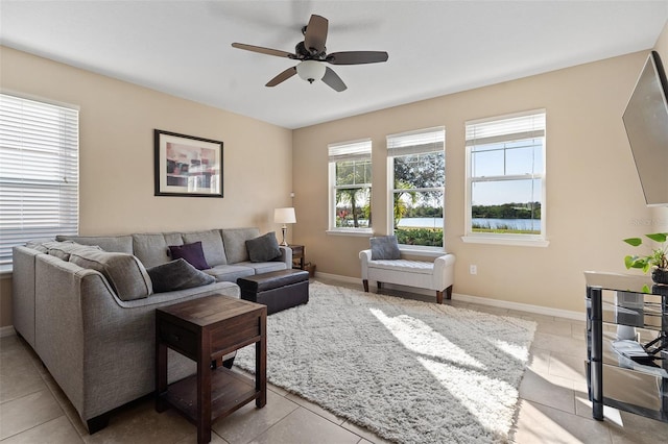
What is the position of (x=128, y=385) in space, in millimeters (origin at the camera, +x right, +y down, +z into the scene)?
(-1154, 919, 1740)

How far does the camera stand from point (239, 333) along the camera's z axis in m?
1.72

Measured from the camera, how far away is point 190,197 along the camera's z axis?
4.34 metres

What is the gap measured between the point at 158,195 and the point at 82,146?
3.01ft

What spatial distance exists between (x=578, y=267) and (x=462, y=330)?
153 cm

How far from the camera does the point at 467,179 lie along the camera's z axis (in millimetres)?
4031

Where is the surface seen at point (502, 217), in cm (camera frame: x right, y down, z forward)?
(208, -6, 382)

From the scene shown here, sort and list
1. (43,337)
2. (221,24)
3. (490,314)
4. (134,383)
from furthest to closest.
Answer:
(490,314)
(221,24)
(43,337)
(134,383)

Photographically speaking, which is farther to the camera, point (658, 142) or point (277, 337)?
point (277, 337)

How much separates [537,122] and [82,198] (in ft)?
16.8

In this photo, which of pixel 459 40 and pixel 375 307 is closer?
pixel 459 40

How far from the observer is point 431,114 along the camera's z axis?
427 cm

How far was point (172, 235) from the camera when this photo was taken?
3.92 metres

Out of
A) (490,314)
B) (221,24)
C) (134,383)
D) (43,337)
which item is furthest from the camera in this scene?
(490,314)

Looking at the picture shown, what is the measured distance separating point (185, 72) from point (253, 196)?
85.1 inches

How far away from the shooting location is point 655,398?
1.75 meters

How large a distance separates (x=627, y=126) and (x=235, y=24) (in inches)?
124

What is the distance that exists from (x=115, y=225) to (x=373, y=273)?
3.23 meters

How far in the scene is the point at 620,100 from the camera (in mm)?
3090

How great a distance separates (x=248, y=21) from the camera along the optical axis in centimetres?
251

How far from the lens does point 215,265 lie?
4.11m

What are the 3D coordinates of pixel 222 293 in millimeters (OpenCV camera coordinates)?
(-783, 503, 2178)

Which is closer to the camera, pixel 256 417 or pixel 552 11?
pixel 256 417
